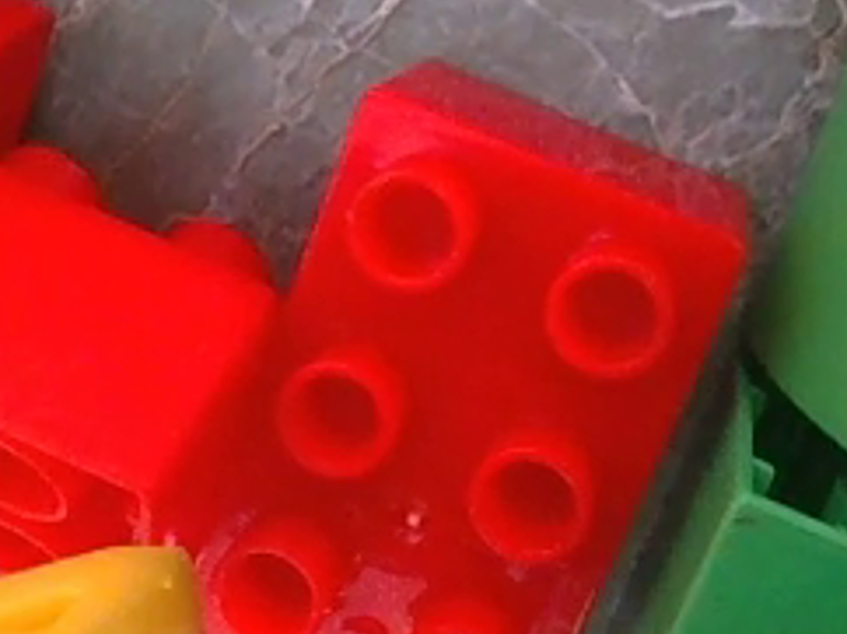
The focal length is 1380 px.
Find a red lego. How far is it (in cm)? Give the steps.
Position in the image: (516, 285)
Edges: (266, 408), (611, 564)
Size in pixels = √((611 - 266)² + (564 - 408)²) = 379 px
True size ≈ 2.9 cm
Distance = focal length × true size / size in pixels = 1380 × 2.9 / 379 = 10.6 cm
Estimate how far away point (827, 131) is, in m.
0.12
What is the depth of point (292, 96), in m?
0.13
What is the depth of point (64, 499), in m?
0.11
